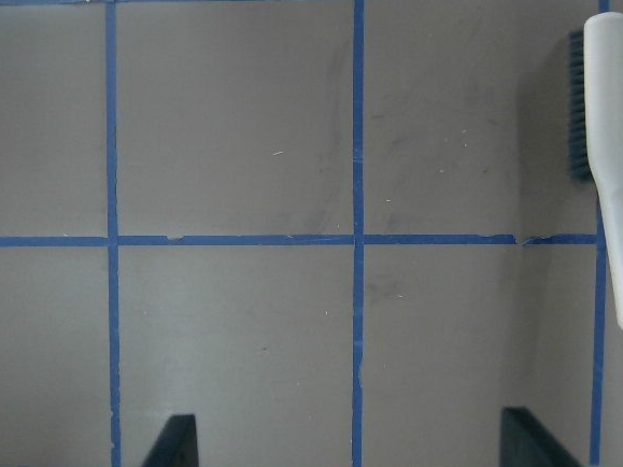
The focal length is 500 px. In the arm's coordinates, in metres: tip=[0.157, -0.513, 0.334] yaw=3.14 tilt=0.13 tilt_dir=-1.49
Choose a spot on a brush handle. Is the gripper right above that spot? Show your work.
Brush handle: at (608, 30)
Going straight down, the gripper lands at: (327, 308)
Error right in the picture ~ 0.246 m
Error up in the picture ~ 0.240 m
Picture right, in the arm's axes = (cos(yaw), sin(yaw)) = (cos(3.14), sin(3.14)) = (-1.000, 0.002)
Picture up, in the arm's axes = (-sin(yaw), cos(yaw)) = (-0.002, -1.000)
Move = error right * picture right + error up * picture up = 0.246 * (-1.000, 0.002) + 0.240 * (-0.002, -1.000) = (-0.246, -0.240) m
Goal = tip + move = (0.157, -0.513) + (-0.246, -0.240) = (-0.089, -0.753) m
Distance to move = sqrt((-0.246)**2 + (-0.240)**2) = 0.344 m
Lined up (within 0.02 m)? 0.344 >= 0.02, so no
